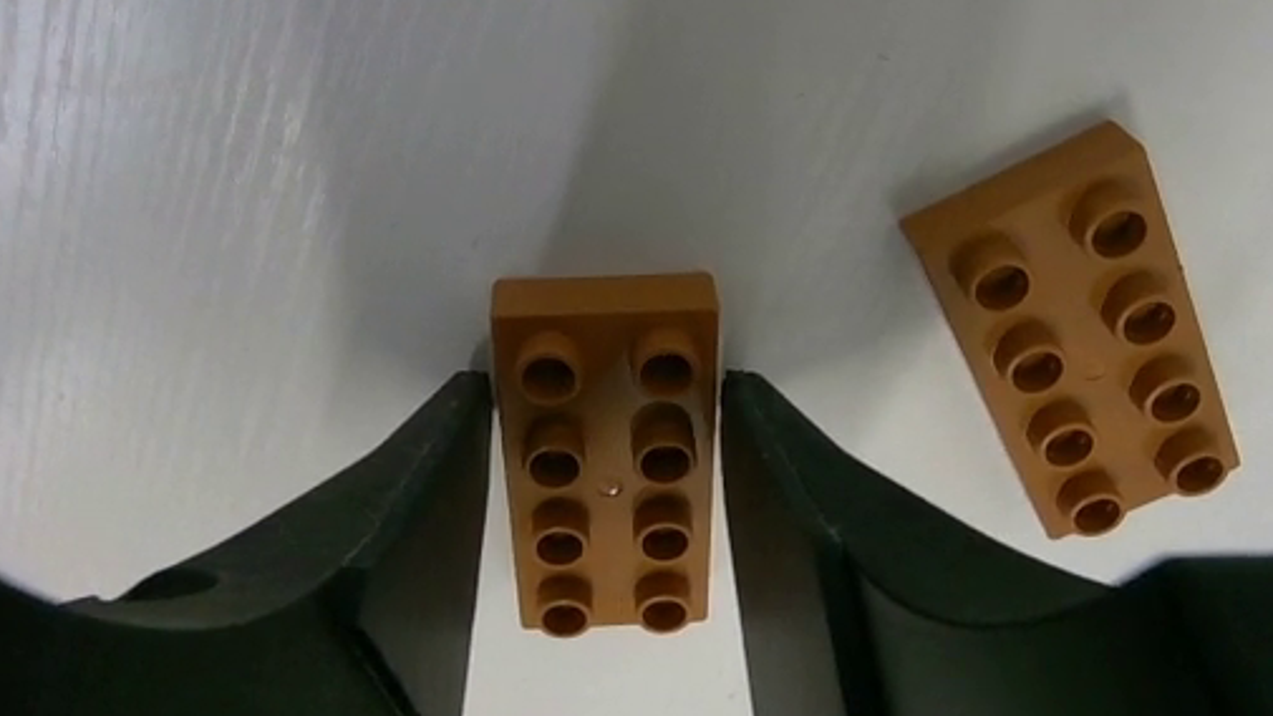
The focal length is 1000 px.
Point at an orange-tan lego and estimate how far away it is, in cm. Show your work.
Location: (1052, 260)
Edge pixels: (981, 389), (1186, 293)
Size in the image = sqrt((1186 - 981)^2 + (389 - 293)^2) = 226 px
True size ≈ 3.1 cm
Distance from the camera = focal length * true size / size in the image = 1000 * 3.1 / 226 = 13.7 cm
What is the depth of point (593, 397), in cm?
14.1
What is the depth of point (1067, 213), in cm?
13.0
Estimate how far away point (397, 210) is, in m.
0.134
